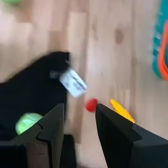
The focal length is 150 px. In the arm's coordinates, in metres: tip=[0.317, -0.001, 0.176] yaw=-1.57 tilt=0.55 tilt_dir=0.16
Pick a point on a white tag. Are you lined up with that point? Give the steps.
White tag: at (73, 83)
Where the gripper would land: (83, 113)
Error right in the image ≈ -0.020 m
Error up in the image ≈ 0.060 m
Image right, in the arm's axes = (cos(yaw), sin(yaw)) = (cos(-1.57), sin(-1.57)) = (0.001, -1.000)
Image up, in the arm's axes = (-sin(yaw), cos(yaw)) = (1.000, 0.001)
Move = error right × image right + error up × image up = -0.020 × (0.001, -1.000) + 0.060 × (1.000, 0.001) = (0.060, 0.020) m
Goal = tip + move = (0.317, -0.001) + (0.060, 0.020) = (0.377, 0.019) m
Distance to move = √(0.060² + 0.020²) = 0.063 m
Lined up (within 0.02 m)? 0.063 ≥ 0.02, so no
